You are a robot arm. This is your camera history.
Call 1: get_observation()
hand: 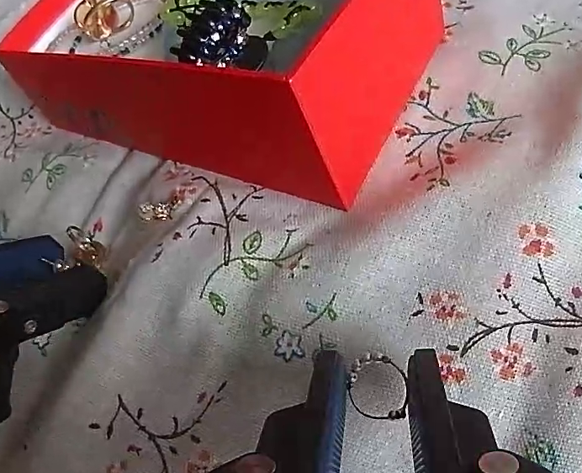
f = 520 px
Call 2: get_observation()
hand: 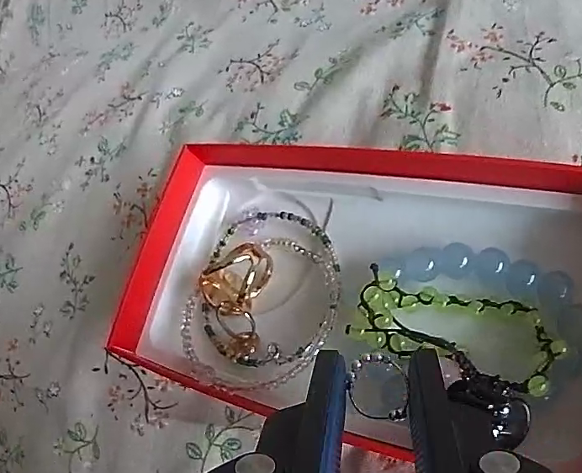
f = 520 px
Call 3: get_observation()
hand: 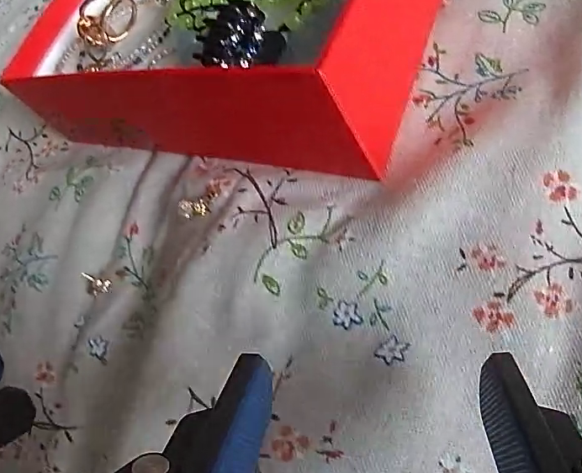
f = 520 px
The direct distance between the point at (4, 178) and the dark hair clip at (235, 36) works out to 19.5 cm.
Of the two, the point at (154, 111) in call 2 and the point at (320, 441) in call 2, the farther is the point at (154, 111) in call 2.
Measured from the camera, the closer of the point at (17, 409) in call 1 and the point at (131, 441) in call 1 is the point at (131, 441) in call 1.
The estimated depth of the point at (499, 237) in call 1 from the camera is 13.7 cm.
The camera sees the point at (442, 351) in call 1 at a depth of 13.0 cm.
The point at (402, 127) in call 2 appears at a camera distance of 23.4 cm.
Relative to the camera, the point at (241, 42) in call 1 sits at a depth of 14.0 cm.
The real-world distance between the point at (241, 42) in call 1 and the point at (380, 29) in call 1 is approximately 4.2 cm.
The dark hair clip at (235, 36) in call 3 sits 14.0 cm from the camera.
